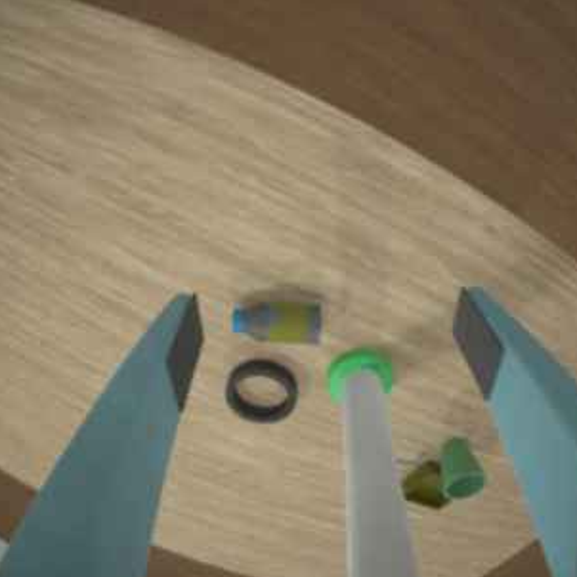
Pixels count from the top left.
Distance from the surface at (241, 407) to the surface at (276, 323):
17 centimeters
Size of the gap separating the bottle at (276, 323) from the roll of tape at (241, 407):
5 centimeters
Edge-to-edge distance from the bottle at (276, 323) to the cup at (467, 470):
29 centimeters
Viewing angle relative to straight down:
26 degrees
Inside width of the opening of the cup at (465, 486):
6 centimeters
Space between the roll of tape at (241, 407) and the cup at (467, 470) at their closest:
25 centimeters
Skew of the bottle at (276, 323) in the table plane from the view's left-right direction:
1 degree
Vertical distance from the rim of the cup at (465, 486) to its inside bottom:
8 centimeters
